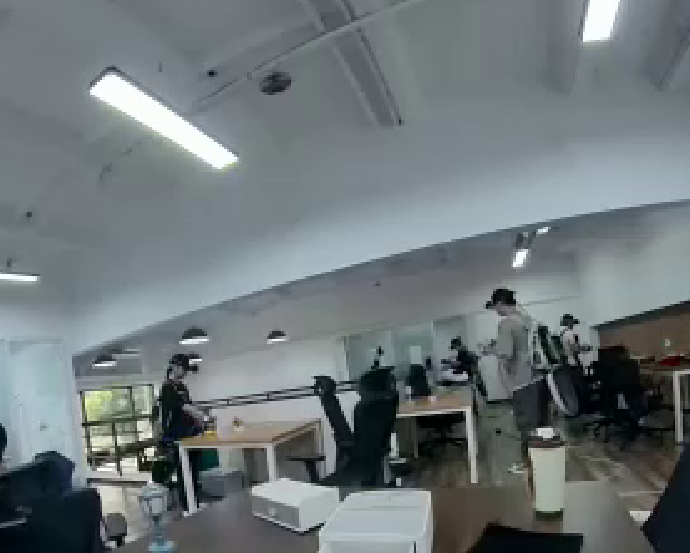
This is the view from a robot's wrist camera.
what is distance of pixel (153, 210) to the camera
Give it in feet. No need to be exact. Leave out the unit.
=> 15
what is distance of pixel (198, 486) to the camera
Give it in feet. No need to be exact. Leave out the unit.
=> 9
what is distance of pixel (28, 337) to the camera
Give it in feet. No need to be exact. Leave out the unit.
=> 14
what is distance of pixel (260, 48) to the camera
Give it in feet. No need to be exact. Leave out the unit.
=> 9
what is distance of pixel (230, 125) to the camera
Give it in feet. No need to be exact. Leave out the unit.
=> 12
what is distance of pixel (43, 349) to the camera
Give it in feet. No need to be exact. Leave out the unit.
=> 14
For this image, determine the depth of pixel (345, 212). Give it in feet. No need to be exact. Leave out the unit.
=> 12
